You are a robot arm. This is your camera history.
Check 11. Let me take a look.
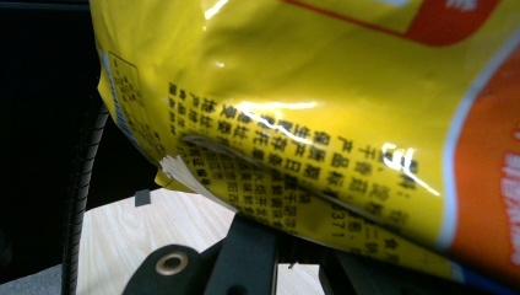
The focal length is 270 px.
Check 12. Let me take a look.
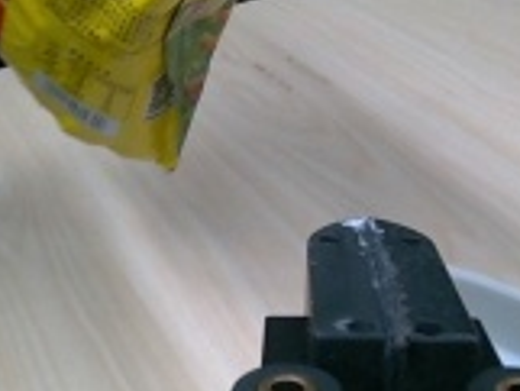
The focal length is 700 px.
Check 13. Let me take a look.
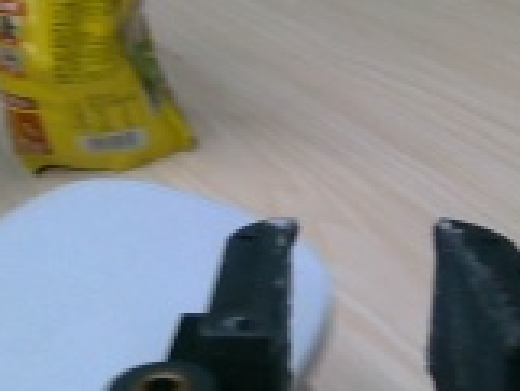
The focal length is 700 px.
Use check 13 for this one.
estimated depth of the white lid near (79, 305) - 14 cm.
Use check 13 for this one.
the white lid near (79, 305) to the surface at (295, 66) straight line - 33 cm.
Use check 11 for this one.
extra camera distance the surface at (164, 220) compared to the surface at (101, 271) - 8 cm.
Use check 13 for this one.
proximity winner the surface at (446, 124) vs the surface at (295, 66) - The surface at (446, 124).
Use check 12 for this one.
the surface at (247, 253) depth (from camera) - 34 cm.
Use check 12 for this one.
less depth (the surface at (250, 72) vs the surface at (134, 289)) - The surface at (134, 289).
